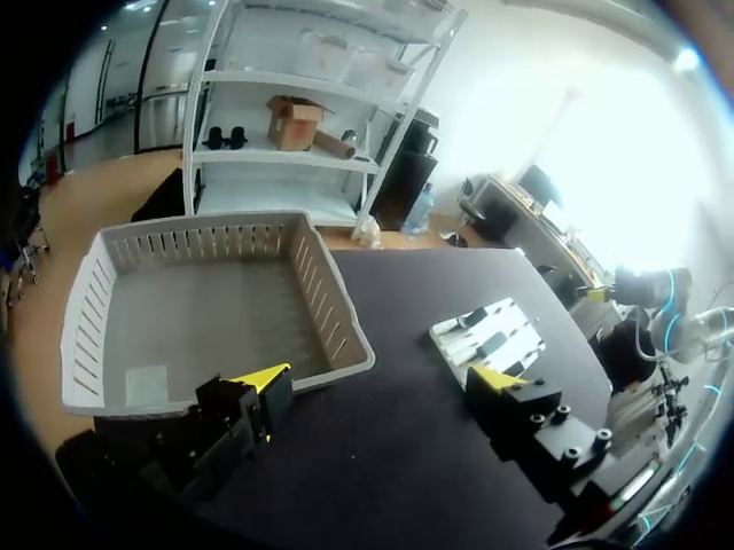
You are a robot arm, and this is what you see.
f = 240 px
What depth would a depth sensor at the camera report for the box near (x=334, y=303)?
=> 10.2 inches
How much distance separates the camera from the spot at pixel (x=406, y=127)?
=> 46.2 inches
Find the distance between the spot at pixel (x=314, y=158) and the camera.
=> 45.0 inches
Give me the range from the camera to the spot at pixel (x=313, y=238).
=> 11.7 inches
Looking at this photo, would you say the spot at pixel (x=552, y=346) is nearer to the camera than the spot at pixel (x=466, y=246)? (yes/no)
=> yes
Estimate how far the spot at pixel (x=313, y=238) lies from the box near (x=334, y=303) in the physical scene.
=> 3.7 inches
